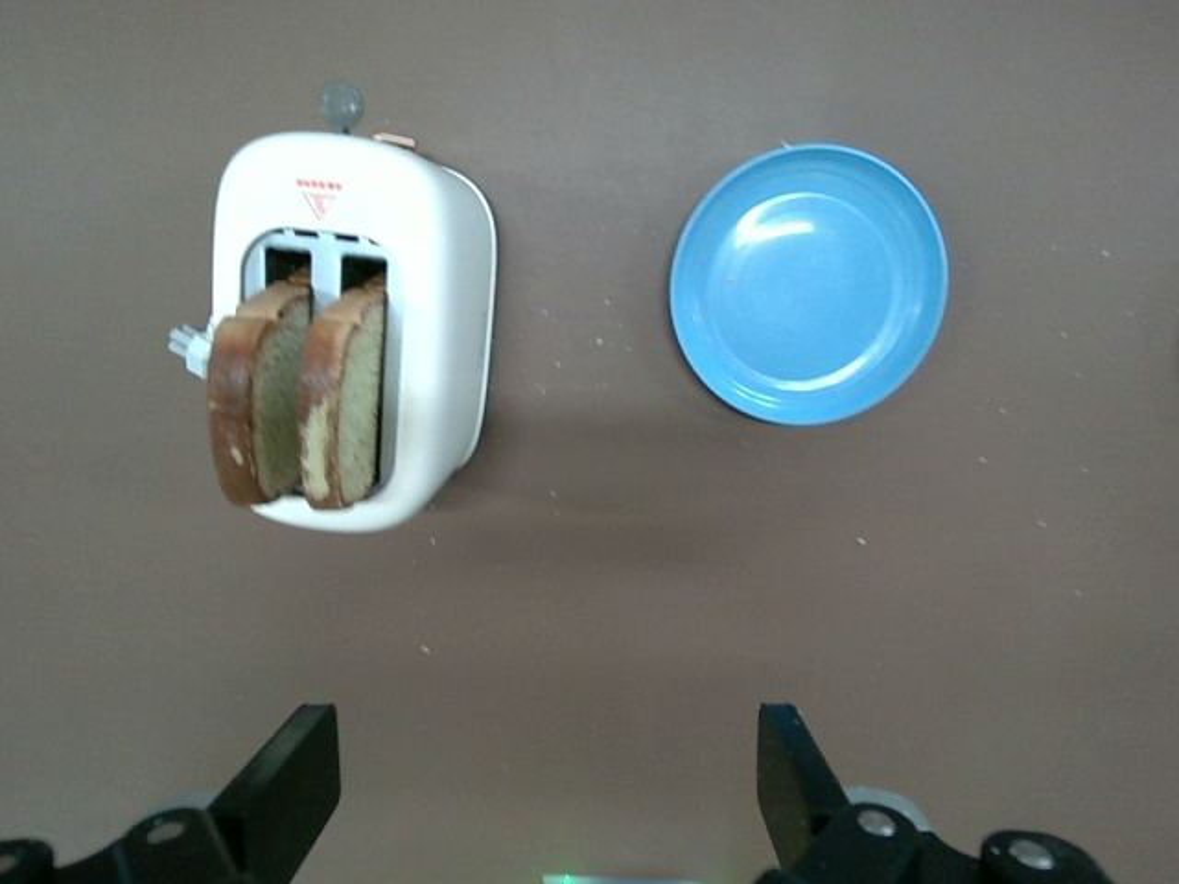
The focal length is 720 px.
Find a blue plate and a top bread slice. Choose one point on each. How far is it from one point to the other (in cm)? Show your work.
Blue plate: pixel (807, 267), depth ≈ 52.8 cm
Top bread slice: pixel (255, 354), depth ≈ 32.6 cm
Gap in the image plane ≈ 32.7 cm
Depth gap = 52.8 - 32.6 = 20.2 cm
Straight-line distance = √(gap in the image plane² + depth gap²) = √(32.7² + 20.2²) = 38.4 cm
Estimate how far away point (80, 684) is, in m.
0.64
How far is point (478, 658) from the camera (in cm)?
62.3
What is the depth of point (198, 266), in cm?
54.2
